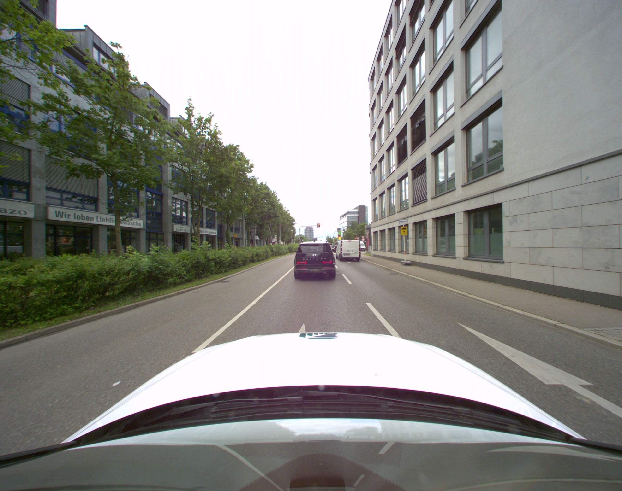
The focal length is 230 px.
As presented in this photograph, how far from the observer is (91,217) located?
50.7 ft

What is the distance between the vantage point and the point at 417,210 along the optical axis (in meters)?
14.6

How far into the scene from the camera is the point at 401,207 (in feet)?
59.5

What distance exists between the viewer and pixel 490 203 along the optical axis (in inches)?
333

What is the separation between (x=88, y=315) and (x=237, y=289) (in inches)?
159

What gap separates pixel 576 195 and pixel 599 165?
0.72 meters

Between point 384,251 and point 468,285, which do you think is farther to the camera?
point 384,251

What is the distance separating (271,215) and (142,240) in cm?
2498

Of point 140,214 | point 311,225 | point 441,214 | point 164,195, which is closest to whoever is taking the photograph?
point 441,214

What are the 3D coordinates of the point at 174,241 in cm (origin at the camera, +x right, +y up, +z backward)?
(-1761, 35, -2903)

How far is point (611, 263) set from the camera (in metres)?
5.02

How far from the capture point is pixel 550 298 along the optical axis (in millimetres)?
5904

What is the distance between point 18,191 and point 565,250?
22.5 m

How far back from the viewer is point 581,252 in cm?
559

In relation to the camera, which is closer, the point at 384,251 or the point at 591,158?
the point at 591,158

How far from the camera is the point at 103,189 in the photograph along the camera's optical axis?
16.5 meters

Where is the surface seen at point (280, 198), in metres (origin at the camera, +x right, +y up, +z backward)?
(-8.02, 10.29, -53.41)

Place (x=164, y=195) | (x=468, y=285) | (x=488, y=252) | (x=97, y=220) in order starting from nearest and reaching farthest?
(x=468, y=285)
(x=488, y=252)
(x=97, y=220)
(x=164, y=195)

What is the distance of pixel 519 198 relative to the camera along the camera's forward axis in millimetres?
7245

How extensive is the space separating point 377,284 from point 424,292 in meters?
1.83

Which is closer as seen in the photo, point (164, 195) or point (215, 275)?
point (215, 275)

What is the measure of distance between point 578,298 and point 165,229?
2836cm

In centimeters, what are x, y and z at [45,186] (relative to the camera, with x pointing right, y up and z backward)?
(-1512, 317, -1306)
